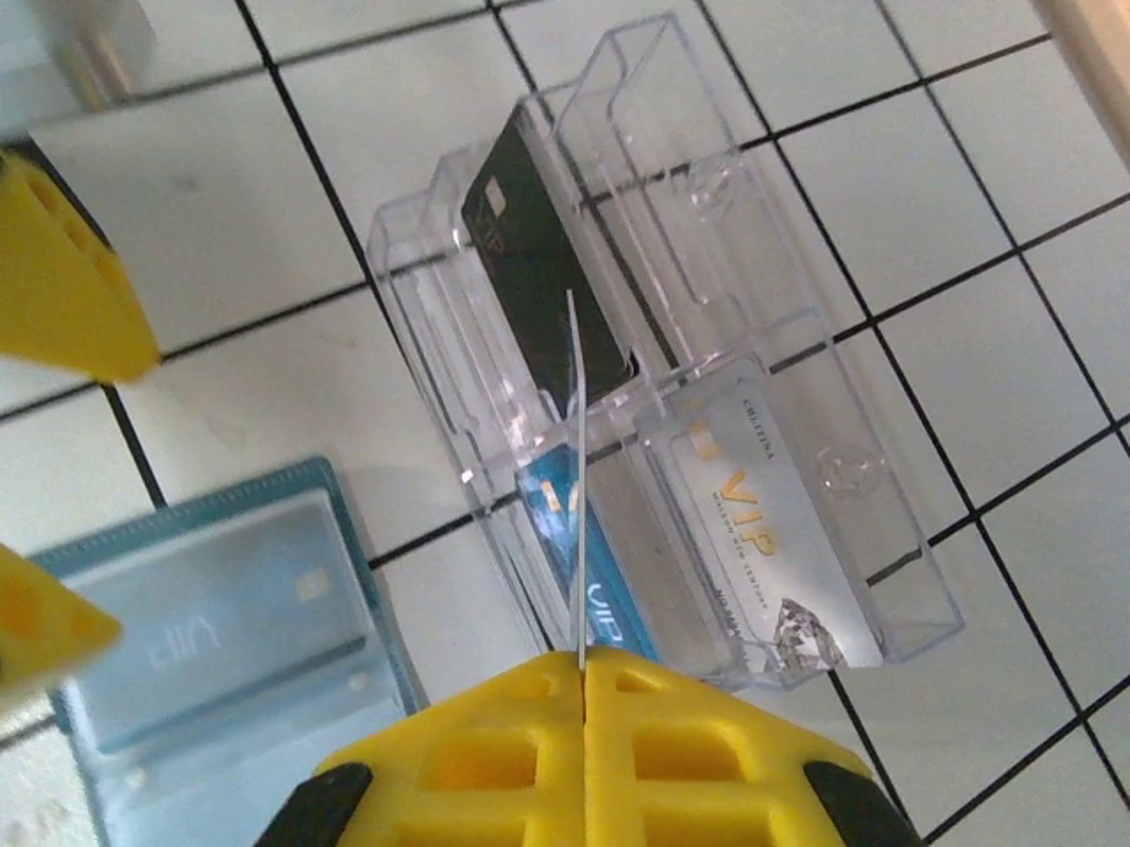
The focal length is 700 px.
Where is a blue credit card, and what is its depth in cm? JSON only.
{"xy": [548, 480], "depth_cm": 23.8}
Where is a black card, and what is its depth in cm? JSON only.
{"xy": [519, 237], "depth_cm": 23.1}
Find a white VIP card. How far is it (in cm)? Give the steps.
Location: (719, 454)
Edge pixels: (690, 383), (817, 669)
Apparent size = sqrt((817 - 690)^2 + (669 - 383)^2) = 313 px
True size: about 9.0 cm
Depth = focal length * true size / apparent size = 700 * 9.0 / 313 = 20.1 cm
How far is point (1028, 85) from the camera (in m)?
0.371
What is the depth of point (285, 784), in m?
0.225
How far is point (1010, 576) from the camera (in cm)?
31.2
